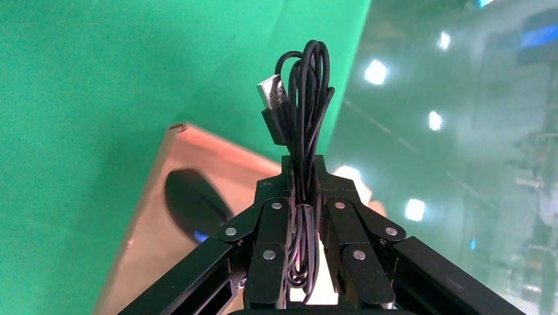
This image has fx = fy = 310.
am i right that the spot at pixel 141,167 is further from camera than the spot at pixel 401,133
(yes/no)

No.

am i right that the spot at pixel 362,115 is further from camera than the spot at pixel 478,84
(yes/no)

No.

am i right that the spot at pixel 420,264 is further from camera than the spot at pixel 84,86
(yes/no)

No.

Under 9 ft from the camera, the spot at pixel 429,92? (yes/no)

Yes.

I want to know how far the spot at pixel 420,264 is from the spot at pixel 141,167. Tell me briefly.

I'd say 1.0 ft.

